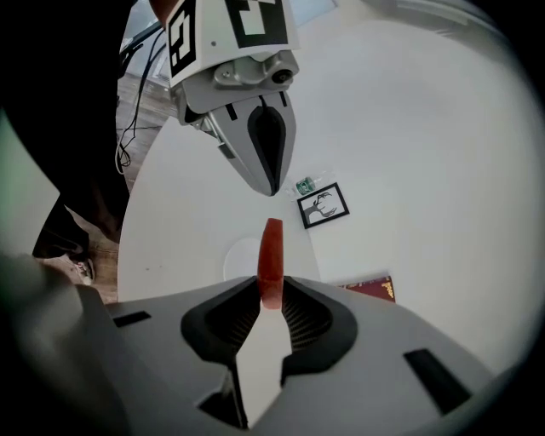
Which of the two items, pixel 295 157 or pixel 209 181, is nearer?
pixel 209 181

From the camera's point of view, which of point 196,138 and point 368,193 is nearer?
point 196,138

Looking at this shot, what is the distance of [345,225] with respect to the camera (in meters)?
0.489

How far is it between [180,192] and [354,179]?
0.597 metres

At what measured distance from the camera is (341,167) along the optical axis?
52.8cm

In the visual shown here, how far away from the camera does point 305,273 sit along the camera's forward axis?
44.0 centimetres

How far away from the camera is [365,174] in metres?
0.456

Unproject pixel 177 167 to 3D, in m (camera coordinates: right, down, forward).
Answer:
(-0.196, -0.098, 0.220)

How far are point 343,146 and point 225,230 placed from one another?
24.58 inches

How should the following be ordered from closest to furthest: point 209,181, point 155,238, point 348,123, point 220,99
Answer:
point 220,99, point 155,238, point 209,181, point 348,123

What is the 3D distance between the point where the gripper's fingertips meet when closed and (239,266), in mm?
167

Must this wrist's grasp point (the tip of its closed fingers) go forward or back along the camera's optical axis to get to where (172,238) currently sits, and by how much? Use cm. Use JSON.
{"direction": "forward", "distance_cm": 6.8}

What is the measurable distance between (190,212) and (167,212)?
0.041 metres

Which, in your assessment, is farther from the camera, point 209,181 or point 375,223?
point 375,223

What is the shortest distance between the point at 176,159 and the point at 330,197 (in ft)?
1.819

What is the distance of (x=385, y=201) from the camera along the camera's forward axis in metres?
0.397

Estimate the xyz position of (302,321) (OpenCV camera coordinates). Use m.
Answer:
(0.021, 0.077, 0.076)

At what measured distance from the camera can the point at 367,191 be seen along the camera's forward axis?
447 millimetres

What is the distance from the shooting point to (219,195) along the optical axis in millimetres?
281

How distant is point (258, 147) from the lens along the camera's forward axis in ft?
0.348

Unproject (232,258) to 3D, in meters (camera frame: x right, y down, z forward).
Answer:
(-0.081, 0.088, 0.246)

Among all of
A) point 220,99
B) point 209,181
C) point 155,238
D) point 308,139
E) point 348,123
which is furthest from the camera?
point 308,139

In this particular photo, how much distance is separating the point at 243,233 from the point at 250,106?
254 millimetres

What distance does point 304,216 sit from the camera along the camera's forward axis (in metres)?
0.587

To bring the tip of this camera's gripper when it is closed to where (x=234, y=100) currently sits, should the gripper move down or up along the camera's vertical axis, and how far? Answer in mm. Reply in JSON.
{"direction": "up", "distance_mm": 138}

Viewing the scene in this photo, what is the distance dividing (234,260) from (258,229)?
11.4 cm

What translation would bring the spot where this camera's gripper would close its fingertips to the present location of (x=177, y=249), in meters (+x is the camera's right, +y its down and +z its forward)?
(-0.146, 0.002, 0.069)
